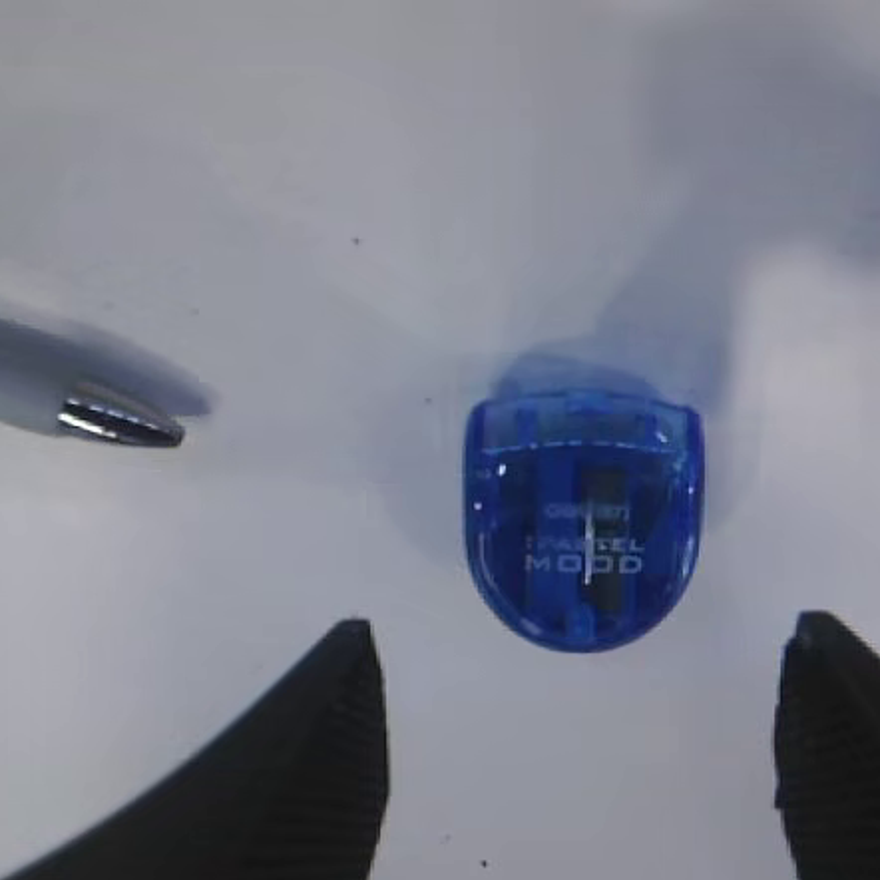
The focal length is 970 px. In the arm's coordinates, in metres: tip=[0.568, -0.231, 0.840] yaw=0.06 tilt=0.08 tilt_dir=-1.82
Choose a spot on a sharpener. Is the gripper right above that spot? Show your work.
Sharpener: at (588, 522)
Where the gripper would land: (577, 528)
Offset right in the image ≈ 0.001 m
Offset up in the image ≈ 0.001 m
Image right, in the arm's axes = (cos(yaw), sin(yaw)) = (cos(0.06), sin(0.06)) = (0.998, 0.060)
Image up, in the arm's axes = (-sin(yaw), cos(yaw)) = (-0.060, 0.998)
Move = offset right × image right + offset up × image up = 0.001 × (0.998, 0.060) + 0.001 × (-0.060, 0.998) = (0.001, 0.001) m
Goal = tip + move = (0.568, -0.231) + (0.001, 0.001) = (0.569, -0.230) m
Length of the move = √(0.001² + 0.001²) = 0.001 m
Lined up (within 0.02 m)? 0.001 < 0.02, so yes
